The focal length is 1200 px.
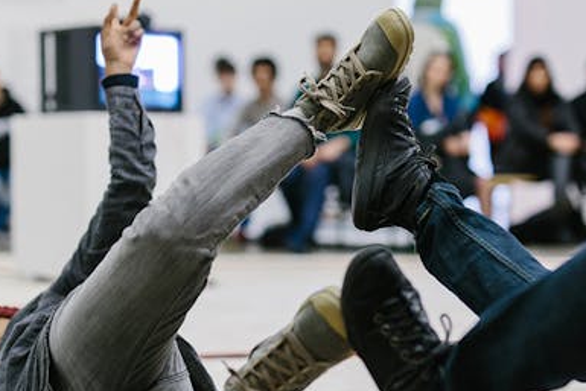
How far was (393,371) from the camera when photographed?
61.0 inches

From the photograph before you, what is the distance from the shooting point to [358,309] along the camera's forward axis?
1.55m

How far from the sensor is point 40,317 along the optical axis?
198cm

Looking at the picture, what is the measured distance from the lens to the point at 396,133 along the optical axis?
2.04 meters

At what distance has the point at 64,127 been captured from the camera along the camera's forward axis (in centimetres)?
580

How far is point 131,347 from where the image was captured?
1.78 metres

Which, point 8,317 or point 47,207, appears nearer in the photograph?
point 8,317

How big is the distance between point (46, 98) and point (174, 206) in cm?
441

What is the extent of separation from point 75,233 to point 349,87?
403cm

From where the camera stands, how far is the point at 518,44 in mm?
10806

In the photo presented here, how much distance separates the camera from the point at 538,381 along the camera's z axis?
4.59ft

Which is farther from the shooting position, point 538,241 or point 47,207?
point 538,241

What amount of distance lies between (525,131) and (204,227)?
6.24m

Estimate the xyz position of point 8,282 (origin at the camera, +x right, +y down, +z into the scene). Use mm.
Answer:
(-1404, 429, 6012)

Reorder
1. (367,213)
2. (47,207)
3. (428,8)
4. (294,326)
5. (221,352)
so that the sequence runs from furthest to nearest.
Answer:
(428,8)
(47,207)
(221,352)
(367,213)
(294,326)

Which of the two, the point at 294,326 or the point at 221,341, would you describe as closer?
the point at 294,326

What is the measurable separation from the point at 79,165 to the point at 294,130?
13.1 ft

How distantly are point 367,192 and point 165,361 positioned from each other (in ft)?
1.42

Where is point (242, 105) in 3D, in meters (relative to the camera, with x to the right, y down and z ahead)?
(-0.36, -0.65, 8.75)

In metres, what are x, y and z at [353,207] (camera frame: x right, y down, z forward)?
(0.10, 0.02, 2.05)

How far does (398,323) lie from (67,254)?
450 cm

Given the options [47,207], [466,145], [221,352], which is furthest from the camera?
[466,145]

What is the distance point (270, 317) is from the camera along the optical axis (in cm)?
442
